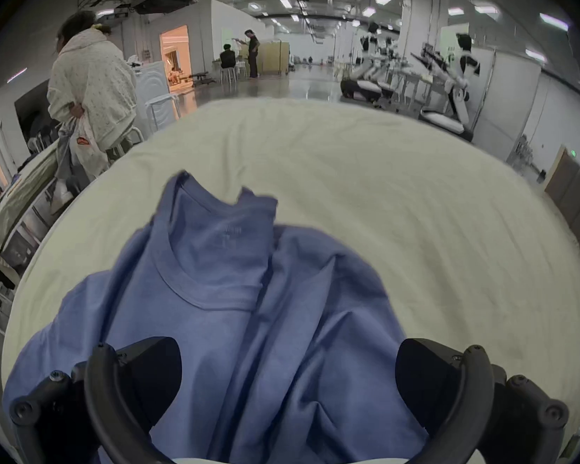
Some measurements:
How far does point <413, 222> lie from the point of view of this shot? The depth is 20.8 centimetres.
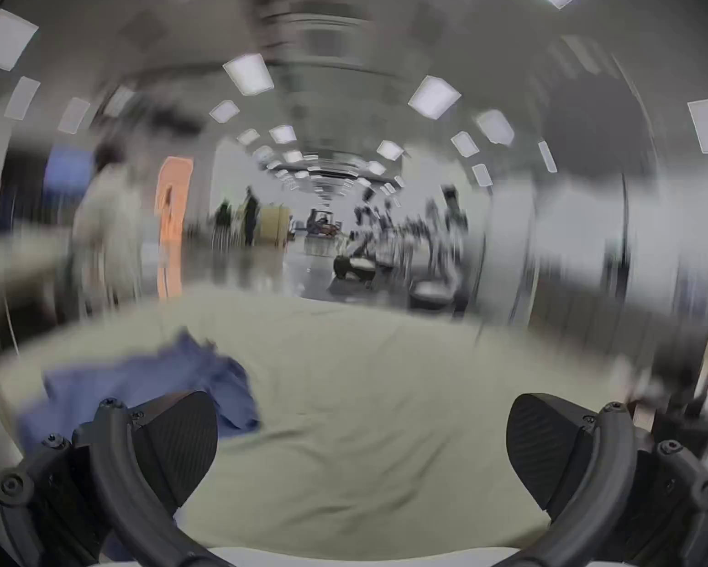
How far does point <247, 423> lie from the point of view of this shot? The depth is 38.4 centimetres.
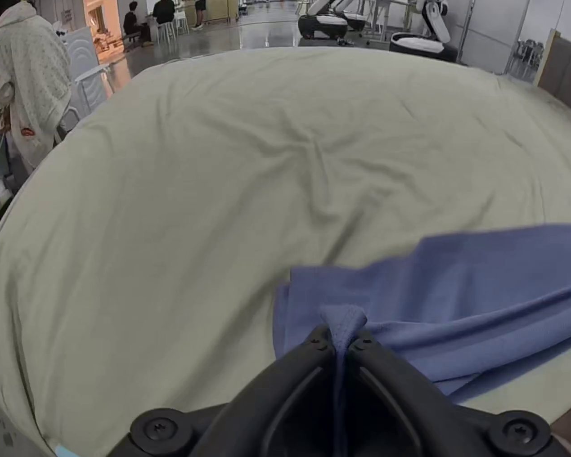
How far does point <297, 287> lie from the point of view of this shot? The depth is 20.0 centimetres.
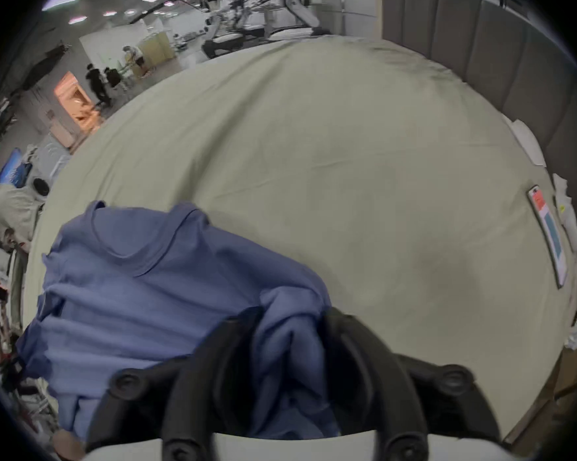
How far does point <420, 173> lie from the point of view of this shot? The depth is 12.7 centimetres.
